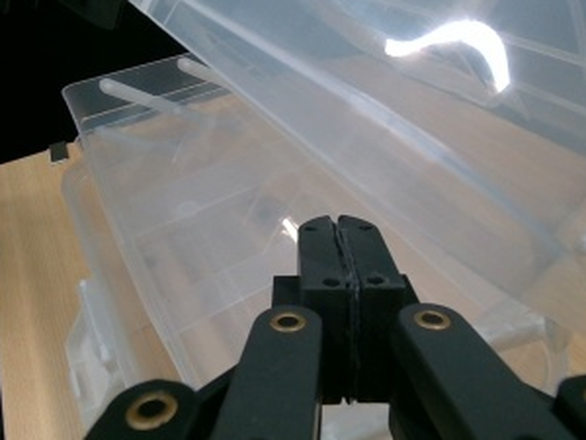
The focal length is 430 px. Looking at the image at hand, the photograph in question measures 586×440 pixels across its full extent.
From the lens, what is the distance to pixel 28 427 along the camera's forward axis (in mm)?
288

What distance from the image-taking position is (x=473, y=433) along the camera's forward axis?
0.05 metres

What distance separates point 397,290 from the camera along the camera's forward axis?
0.250 ft

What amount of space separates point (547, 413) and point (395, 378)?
3.0 cm

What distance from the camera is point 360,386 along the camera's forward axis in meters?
0.08

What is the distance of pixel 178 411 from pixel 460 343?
41 mm

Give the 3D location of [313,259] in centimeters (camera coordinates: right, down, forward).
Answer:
(0.4, 0.8, 8.8)

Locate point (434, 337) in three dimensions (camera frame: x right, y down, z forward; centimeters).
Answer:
(2.2, 1.8, 6.5)

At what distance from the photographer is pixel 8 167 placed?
53.5 cm

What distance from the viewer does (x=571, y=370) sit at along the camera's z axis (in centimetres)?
29.1

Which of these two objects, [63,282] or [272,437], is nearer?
[272,437]

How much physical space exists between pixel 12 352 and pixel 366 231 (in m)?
0.34

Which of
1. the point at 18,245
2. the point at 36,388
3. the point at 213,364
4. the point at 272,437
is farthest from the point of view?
the point at 18,245

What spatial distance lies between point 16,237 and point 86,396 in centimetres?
26.3

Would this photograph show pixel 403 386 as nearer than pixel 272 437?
No

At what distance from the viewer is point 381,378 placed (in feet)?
0.26

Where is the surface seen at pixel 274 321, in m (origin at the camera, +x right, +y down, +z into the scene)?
(-0.003, 0.017, 0.071)

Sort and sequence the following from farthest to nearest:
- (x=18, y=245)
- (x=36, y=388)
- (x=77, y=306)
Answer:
(x=18, y=245) > (x=77, y=306) > (x=36, y=388)

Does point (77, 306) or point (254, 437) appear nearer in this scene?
point (254, 437)

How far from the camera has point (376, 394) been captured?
79 mm

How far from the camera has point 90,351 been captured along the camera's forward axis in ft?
0.84

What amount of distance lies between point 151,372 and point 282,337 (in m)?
0.26
